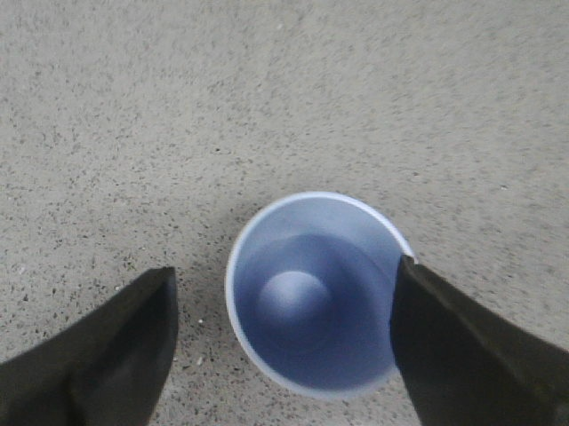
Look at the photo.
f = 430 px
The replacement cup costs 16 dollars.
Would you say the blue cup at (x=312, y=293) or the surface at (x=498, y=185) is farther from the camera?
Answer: Of the blue cup at (x=312, y=293) and the surface at (x=498, y=185), the more distant from the viewpoint is the surface at (x=498, y=185).
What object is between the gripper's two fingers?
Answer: A blue cup
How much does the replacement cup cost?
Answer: The replacement cup costs 16 dollars.
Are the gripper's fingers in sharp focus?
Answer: No, the gripper's fingers look blurry.
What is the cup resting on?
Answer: A grey speckled surface
